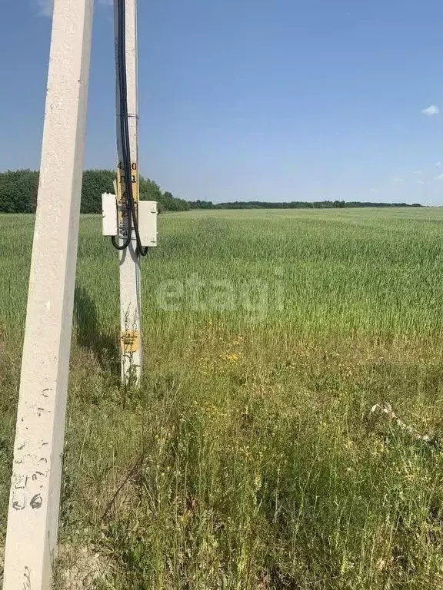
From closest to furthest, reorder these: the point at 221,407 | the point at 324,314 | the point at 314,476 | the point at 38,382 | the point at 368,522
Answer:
1. the point at 38,382
2. the point at 368,522
3. the point at 314,476
4. the point at 221,407
5. the point at 324,314

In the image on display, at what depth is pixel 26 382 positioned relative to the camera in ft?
5.00

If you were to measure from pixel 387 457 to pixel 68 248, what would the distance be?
6.72ft

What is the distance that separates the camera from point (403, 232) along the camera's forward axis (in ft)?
62.9

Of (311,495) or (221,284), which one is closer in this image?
(311,495)

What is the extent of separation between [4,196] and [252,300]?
99.2ft

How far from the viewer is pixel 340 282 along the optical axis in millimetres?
6953

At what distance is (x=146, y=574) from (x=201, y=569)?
0.22 m

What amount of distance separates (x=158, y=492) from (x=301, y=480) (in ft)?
2.32

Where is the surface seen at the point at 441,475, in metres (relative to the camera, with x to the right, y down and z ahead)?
(1.20, 0.99, 2.42)

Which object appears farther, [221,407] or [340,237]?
[340,237]

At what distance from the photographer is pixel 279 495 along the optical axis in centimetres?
226

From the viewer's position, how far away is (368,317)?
5422 millimetres

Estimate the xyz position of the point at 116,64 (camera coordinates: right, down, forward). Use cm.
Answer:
(-74, -162, 312)

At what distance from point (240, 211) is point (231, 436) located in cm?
4677

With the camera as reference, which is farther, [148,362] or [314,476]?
[148,362]

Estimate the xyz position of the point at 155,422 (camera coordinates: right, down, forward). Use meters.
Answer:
(-0.44, 0.85, 2.93)

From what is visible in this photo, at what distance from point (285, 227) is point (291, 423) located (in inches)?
741

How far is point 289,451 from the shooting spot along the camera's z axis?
2498mm

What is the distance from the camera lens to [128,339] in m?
3.46

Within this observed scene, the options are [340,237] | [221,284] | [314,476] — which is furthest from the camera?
[340,237]

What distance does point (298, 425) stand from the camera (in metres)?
2.81

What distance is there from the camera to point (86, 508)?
2.17m
